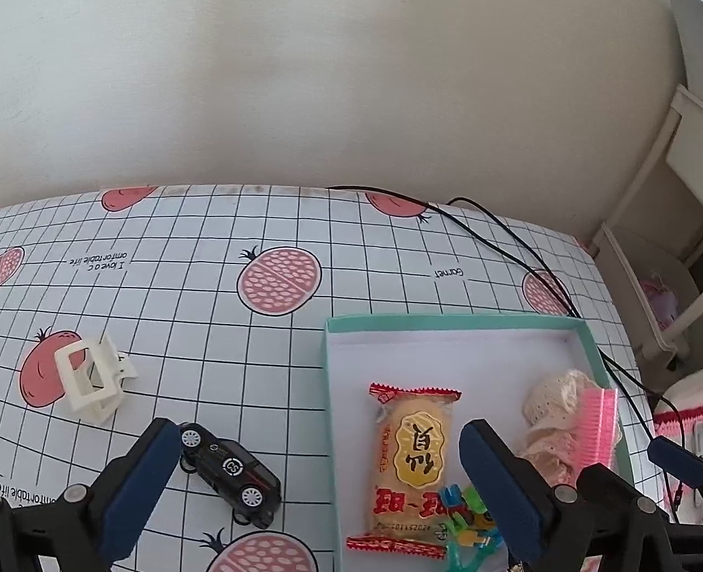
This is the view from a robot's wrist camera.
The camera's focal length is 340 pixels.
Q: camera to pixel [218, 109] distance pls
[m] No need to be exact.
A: Approx. 0.33 m.
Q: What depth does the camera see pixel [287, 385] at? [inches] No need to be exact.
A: Approx. 8 in.
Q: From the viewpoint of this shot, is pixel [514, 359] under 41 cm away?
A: Yes.
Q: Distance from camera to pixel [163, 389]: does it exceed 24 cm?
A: No.
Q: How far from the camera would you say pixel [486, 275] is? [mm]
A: Approx. 301 mm.
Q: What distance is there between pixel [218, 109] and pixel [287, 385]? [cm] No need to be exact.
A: Approx. 31 cm.
